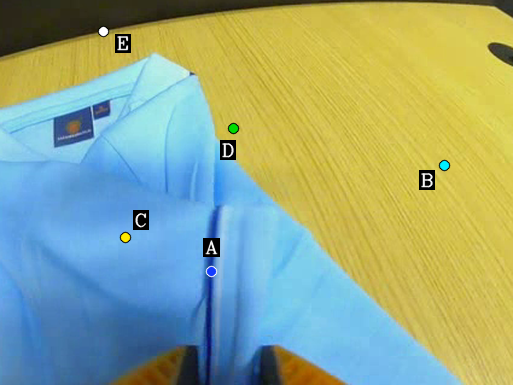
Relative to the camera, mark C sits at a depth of 16.6 cm.
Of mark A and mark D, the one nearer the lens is mark A.
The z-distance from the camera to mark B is 22.2 cm.
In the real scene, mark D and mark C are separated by 11.0 cm, point to point.
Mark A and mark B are 16.1 cm apart.
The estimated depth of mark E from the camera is 30.6 cm.
